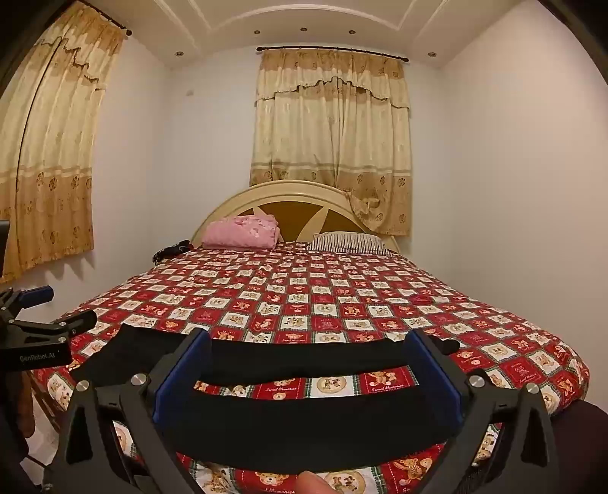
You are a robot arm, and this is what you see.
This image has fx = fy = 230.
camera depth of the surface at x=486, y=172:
54.6 inches
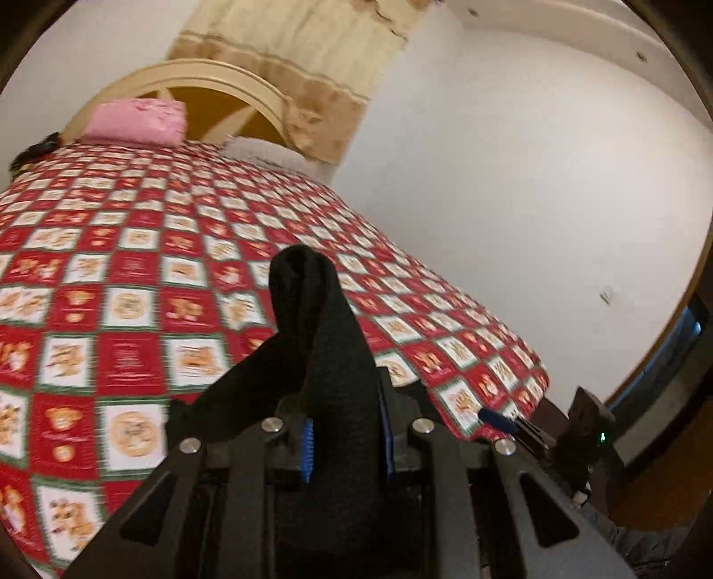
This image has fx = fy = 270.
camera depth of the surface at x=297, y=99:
57.5 inches
